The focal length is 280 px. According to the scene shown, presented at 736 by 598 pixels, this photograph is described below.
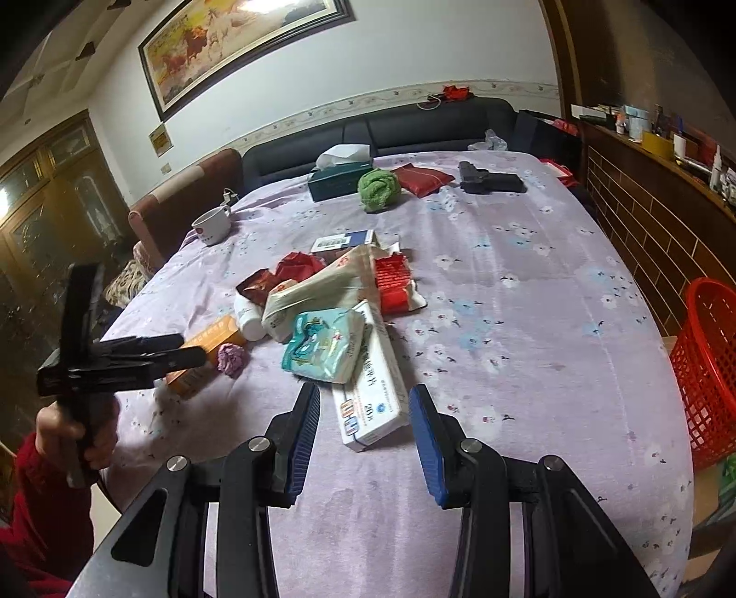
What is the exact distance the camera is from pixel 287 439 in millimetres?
81

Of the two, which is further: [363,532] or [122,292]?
[122,292]

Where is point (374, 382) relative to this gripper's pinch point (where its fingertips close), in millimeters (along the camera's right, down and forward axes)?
(7, 7, 57)

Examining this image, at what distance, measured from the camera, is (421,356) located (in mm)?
228

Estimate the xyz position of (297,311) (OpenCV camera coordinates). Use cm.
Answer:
(-6.0, -0.6, 25.8)

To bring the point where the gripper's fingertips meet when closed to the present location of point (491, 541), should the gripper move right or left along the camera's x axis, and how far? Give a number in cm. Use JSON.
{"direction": "right", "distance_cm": 2.7}

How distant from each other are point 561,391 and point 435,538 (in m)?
0.136

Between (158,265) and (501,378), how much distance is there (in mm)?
1903

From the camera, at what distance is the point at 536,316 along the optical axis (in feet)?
0.728

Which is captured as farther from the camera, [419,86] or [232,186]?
[232,186]

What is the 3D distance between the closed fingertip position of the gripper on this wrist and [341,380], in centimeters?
6.7

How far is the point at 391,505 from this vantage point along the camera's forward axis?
149 millimetres

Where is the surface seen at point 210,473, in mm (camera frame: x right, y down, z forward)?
(-44, 45, 64)

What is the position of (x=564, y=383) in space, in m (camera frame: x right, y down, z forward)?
(0.153, 0.050, 0.170)

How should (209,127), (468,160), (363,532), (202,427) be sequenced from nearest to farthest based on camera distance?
1. (363,532)
2. (202,427)
3. (468,160)
4. (209,127)

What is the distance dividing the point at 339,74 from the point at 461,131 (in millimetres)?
864

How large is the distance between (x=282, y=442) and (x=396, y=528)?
115 millimetres

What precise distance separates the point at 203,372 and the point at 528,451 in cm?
31.4

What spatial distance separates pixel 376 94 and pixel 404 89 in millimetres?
179

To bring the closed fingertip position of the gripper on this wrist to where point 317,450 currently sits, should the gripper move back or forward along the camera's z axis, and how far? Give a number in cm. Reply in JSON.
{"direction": "forward", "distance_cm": 6.0}

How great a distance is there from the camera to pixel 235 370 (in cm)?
26.7

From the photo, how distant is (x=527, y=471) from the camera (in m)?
0.064

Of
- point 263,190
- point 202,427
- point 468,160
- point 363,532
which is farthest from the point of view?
point 263,190

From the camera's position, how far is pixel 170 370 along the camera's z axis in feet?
0.624

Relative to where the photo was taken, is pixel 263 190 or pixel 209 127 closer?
pixel 263 190

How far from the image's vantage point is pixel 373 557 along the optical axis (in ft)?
0.408

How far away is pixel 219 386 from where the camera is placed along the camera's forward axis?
257mm
